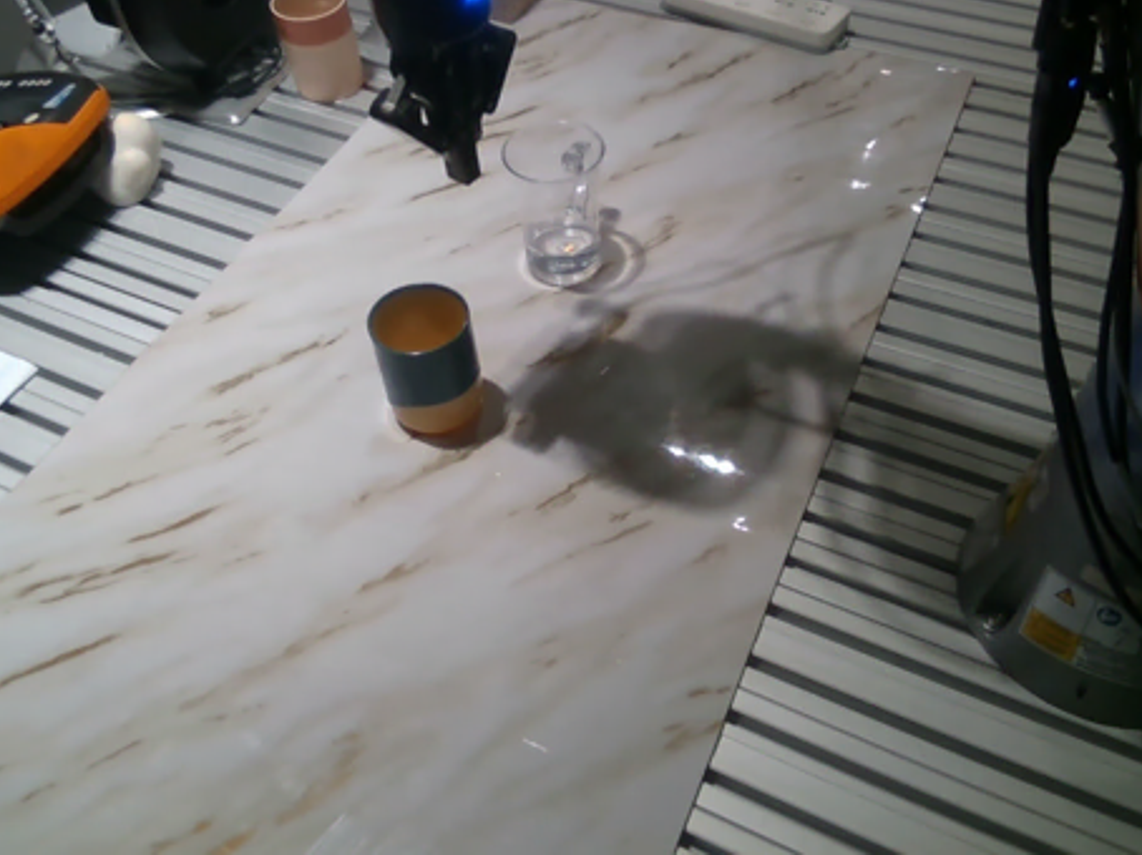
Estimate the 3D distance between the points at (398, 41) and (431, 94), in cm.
4.4
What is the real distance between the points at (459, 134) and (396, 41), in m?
0.087
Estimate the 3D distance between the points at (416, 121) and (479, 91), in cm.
5.8
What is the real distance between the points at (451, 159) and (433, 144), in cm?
3.3
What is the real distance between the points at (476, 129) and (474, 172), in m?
0.037
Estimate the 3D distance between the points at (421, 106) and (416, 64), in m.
0.057
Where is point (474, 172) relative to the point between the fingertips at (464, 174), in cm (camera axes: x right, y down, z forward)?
0.8, -0.1, -0.3
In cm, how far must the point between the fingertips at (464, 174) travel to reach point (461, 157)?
2.9
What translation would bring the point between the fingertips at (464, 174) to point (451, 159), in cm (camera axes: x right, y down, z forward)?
-0.5, -0.4, -3.1
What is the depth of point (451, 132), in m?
0.790
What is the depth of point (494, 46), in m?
0.796
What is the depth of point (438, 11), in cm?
70.7
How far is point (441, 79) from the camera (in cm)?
75.5
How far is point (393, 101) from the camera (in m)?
0.741
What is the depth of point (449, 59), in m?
0.753
